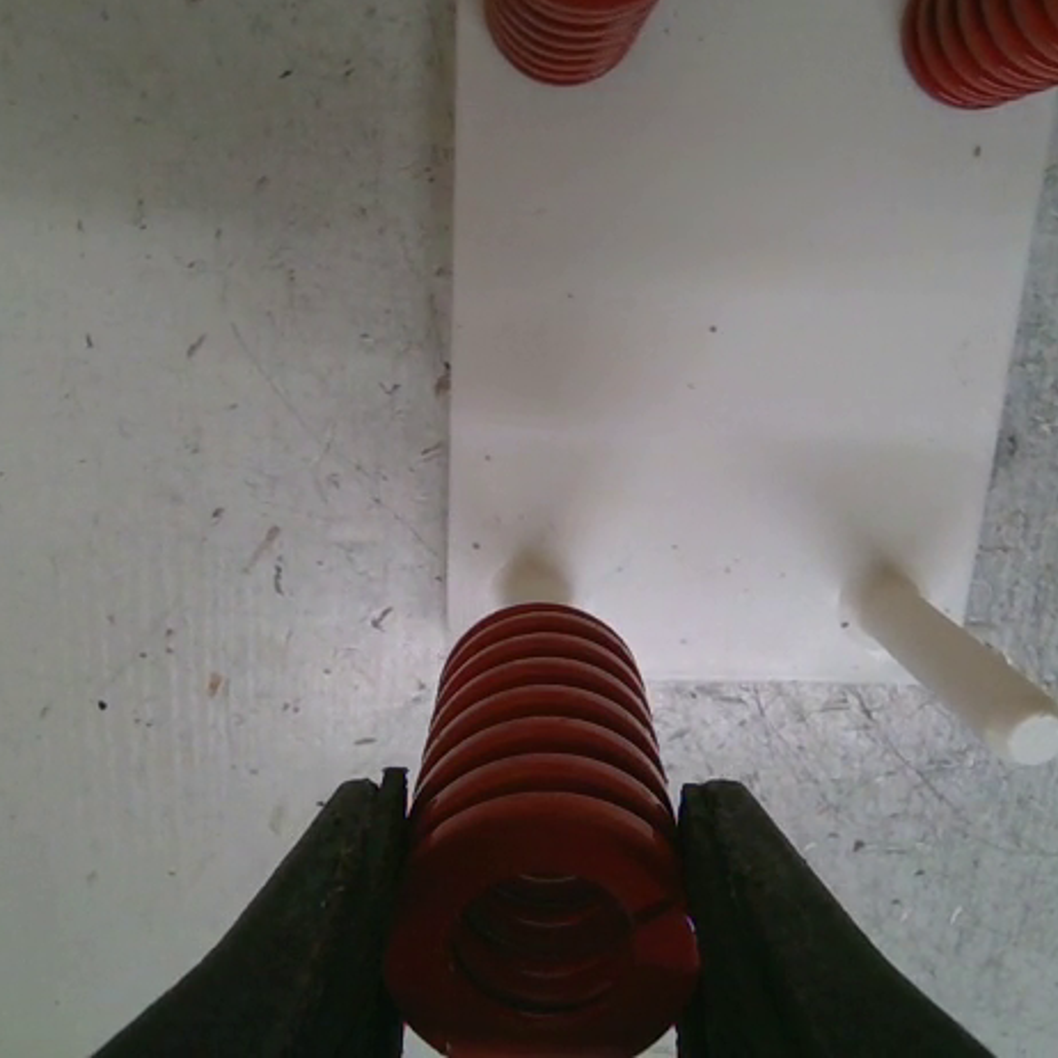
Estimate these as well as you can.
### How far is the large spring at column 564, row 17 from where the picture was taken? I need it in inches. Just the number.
5.1

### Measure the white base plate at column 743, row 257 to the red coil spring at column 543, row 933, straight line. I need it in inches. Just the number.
5.5

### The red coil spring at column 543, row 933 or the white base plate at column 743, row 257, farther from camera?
white base plate

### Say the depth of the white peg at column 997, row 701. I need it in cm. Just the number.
15.1

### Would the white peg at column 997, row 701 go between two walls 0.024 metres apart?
Yes.

